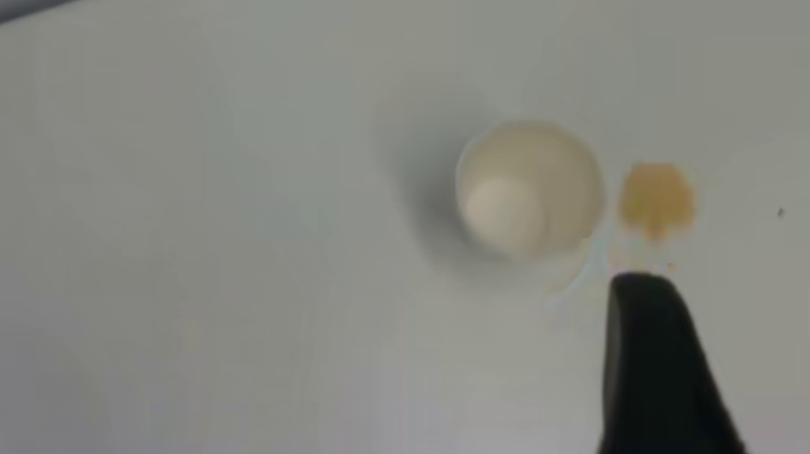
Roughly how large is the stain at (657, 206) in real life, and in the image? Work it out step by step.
Actual size ~ 5.9 cm
Edge pixels: (657, 163), (657, 241)
Size in the image = 241 - 163 = 78 px
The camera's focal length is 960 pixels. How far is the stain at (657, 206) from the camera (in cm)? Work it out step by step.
Distance = focal length * actual size / size in the image = 960 * 5.9 / 78 = 72.6 cm
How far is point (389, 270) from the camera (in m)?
0.645
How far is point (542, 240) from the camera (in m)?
0.663
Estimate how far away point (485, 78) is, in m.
0.708
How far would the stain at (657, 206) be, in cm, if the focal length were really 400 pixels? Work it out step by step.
Distance = focal length * actual size / size in the image = 400 * 5.9 / 78 = 30.3 cm
